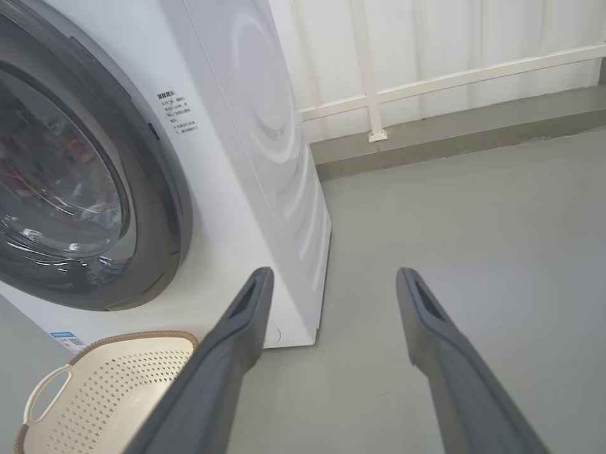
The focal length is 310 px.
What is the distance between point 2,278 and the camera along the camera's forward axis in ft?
1.69

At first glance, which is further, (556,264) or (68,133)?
(556,264)

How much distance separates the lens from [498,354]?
0.46 metres

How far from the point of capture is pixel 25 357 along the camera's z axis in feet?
2.66

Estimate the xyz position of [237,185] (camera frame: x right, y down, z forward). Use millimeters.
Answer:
(-80, -51, 382)

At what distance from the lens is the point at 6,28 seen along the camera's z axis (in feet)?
0.93

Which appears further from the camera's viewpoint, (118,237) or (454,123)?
(454,123)

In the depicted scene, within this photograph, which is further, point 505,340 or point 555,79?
point 555,79

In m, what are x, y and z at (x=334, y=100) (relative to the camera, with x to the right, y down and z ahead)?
(0.110, -0.433, 1.049)

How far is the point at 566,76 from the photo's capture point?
98.3 centimetres

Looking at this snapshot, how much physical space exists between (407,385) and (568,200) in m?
0.60

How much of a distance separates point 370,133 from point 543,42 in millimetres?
598

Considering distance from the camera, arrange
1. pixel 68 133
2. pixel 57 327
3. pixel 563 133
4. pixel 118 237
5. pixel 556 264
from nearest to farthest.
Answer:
pixel 68 133, pixel 118 237, pixel 556 264, pixel 57 327, pixel 563 133

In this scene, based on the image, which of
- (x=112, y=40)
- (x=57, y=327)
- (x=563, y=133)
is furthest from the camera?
(x=563, y=133)

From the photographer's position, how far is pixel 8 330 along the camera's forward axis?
36.27 inches

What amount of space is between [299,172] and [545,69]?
1.01m

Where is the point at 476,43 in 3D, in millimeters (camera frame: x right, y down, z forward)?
(551, -583, 928)

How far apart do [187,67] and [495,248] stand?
65.7 cm

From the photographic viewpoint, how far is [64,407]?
537mm

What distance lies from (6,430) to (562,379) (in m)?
1.03

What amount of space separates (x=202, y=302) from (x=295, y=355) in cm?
20.0

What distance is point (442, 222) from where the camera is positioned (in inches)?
29.74

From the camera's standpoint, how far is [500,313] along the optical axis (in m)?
0.52
